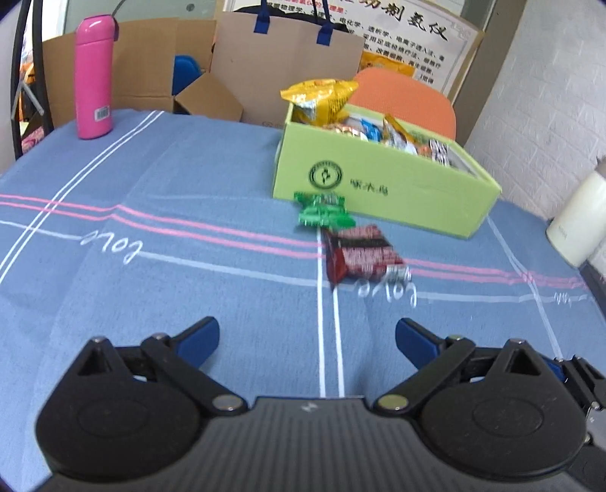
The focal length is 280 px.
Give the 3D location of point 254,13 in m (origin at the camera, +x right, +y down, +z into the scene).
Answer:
(-0.163, -0.665, 0.563)

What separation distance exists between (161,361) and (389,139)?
0.305 m

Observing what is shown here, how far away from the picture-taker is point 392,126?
0.300 m

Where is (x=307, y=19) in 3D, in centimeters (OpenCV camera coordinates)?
(-1.6, -73.5, 66.6)

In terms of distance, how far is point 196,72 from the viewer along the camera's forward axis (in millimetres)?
601

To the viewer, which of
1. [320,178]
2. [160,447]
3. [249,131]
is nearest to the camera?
[160,447]

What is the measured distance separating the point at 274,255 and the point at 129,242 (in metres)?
0.131

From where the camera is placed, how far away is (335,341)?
198mm

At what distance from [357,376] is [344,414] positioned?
0.138 meters

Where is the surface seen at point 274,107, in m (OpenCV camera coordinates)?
(-0.112, -0.422, 0.742)

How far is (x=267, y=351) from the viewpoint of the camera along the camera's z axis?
18.0 cm

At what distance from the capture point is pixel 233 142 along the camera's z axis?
380mm

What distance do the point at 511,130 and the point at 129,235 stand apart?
3.670 ft

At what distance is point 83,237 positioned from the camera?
0.194 metres

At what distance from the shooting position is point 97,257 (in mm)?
186

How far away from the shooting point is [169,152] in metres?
0.325

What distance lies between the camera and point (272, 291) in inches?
8.55

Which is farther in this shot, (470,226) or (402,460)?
(470,226)

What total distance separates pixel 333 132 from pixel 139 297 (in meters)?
0.224

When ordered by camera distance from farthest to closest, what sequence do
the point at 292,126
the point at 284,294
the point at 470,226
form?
the point at 470,226 → the point at 292,126 → the point at 284,294

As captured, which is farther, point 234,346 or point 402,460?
point 234,346

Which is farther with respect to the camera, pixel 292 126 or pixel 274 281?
pixel 292 126

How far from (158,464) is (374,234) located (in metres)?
0.251
